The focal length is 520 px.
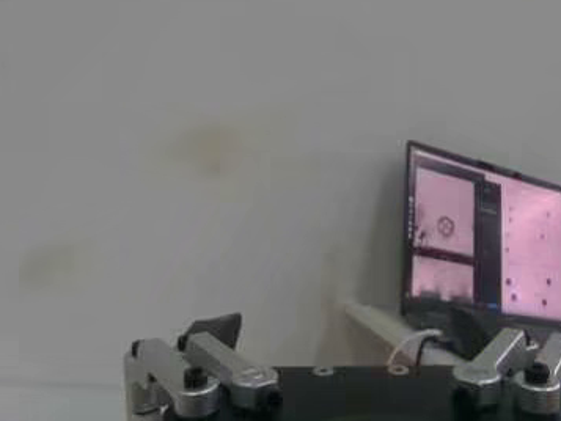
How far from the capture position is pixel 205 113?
68.5 centimetres

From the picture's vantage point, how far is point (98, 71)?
638mm

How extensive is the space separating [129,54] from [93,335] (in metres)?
0.349

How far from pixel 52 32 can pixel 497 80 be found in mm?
665

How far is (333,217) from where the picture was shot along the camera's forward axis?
0.761 metres

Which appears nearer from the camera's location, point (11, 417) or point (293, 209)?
point (11, 417)

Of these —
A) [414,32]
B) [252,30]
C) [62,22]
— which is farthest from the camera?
[414,32]

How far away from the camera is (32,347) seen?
0.640 m

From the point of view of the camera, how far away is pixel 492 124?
33.21 inches

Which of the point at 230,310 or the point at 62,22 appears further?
the point at 230,310

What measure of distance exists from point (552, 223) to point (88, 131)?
2.403 feet

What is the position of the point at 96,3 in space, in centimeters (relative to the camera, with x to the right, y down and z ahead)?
(-21.8, -24.7, 63.1)

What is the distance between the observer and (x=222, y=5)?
678mm

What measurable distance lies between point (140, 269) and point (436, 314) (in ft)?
1.302

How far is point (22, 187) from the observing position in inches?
24.55

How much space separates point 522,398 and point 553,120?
0.874m

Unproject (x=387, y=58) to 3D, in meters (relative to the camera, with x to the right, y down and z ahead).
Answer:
(0.162, -0.229, 0.766)

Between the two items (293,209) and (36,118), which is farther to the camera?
(293,209)

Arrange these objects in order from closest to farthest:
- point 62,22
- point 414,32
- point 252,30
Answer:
1. point 62,22
2. point 252,30
3. point 414,32

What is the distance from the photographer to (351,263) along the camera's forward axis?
777mm

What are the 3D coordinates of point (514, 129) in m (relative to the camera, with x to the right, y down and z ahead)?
(0.405, -0.140, 0.860)

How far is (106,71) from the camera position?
64.1 cm

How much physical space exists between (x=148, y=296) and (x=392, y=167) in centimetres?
39.7
